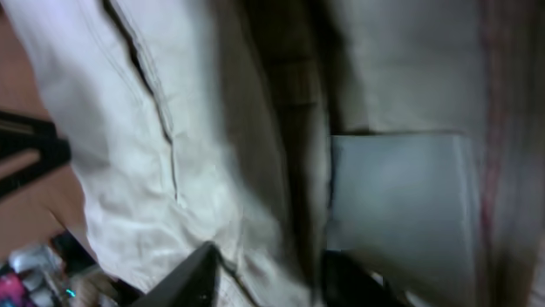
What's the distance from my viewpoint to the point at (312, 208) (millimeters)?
102 mm.
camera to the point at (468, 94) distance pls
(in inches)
3.0 in.
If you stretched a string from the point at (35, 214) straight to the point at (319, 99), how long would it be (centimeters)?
92.8 cm.
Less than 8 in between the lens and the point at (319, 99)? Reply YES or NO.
YES.
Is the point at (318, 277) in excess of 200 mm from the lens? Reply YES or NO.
NO.
